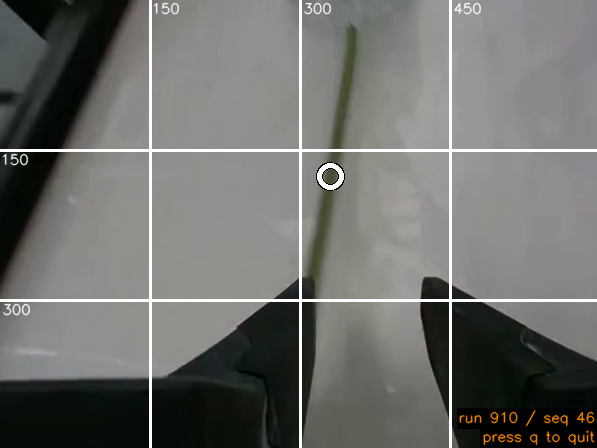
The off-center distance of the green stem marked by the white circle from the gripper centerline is eleven millimetres to the left.
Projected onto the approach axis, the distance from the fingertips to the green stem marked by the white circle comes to sixty-two millimetres.
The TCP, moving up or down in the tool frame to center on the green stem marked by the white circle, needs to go twenty millimetres up.
